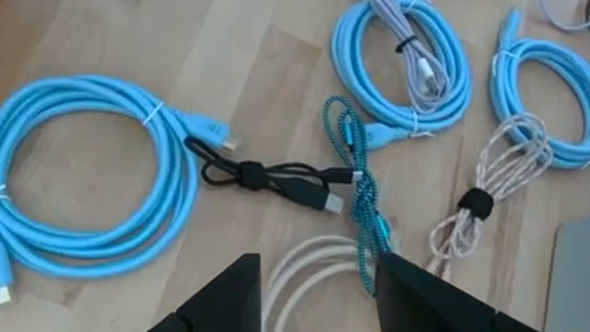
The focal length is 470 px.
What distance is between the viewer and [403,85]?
1.323 feet

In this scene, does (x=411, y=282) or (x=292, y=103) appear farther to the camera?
(x=292, y=103)

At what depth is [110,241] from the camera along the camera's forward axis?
0.276 m

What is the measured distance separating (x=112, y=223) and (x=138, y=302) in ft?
0.173

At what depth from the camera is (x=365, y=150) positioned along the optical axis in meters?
0.351

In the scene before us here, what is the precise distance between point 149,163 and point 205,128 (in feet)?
0.147

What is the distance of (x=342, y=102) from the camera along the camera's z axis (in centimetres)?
37.5

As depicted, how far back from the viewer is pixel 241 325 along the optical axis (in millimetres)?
74

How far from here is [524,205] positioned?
408 mm

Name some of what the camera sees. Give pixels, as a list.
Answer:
- coiled light-blue cable (83, 183)

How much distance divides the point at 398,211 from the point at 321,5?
0.185 meters

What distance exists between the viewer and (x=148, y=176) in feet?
1.006

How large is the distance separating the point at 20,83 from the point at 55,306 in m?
0.147

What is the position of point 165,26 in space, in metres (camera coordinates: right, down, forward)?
(-0.097, -0.104, 0.346)

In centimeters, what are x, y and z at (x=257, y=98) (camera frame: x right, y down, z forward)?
(-2.9, -5.1, 35.3)

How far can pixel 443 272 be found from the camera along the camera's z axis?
0.359 meters

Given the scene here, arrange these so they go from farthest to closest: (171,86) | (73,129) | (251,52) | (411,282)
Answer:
(251,52) > (171,86) > (73,129) > (411,282)

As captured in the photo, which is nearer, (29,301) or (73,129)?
(29,301)
